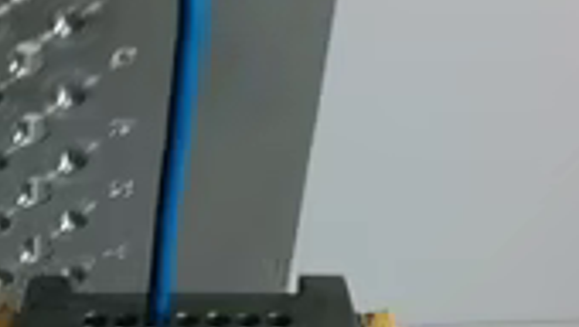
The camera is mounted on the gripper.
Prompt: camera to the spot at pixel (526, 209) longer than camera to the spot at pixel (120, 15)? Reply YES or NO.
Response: YES

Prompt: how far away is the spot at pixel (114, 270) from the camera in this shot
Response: 28.1 centimeters

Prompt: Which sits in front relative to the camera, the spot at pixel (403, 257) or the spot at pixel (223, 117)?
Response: The spot at pixel (223, 117)

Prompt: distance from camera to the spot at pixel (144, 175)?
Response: 26.3 centimeters

